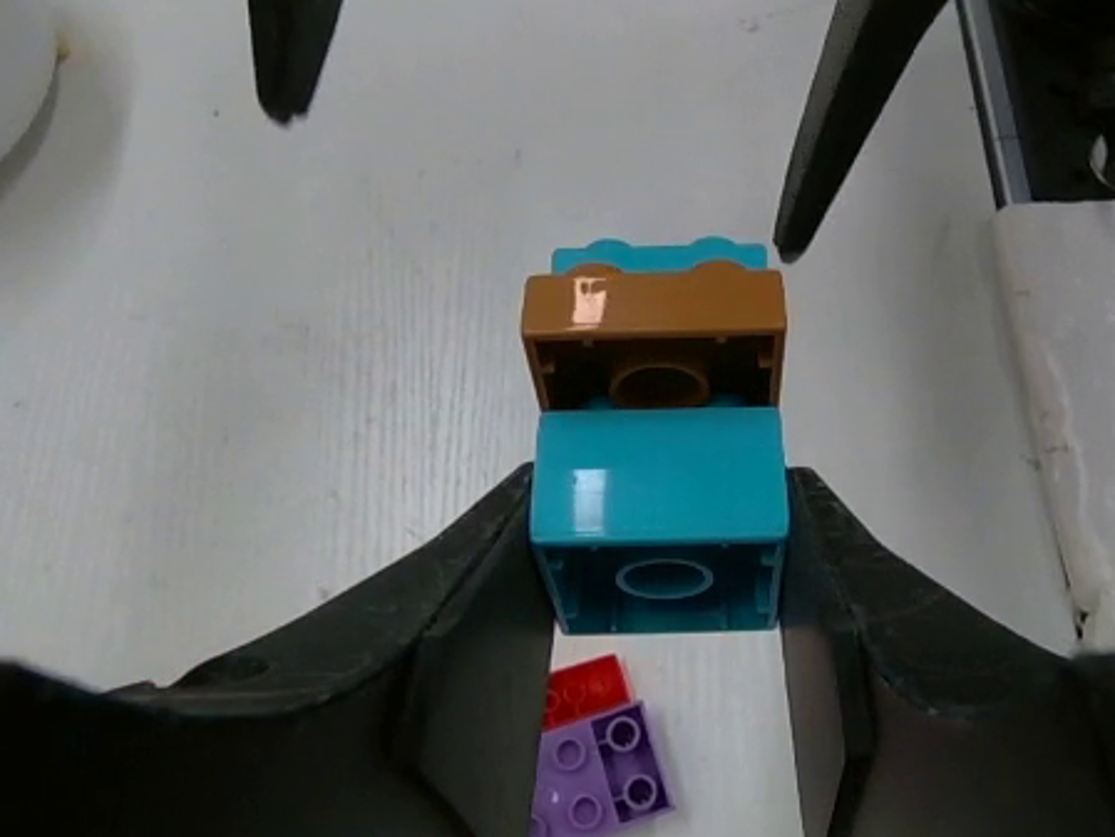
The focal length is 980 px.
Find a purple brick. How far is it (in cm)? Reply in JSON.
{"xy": [599, 776], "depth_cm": 27.2}
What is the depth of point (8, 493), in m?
0.318
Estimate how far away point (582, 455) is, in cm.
12.4
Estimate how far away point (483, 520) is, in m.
0.119
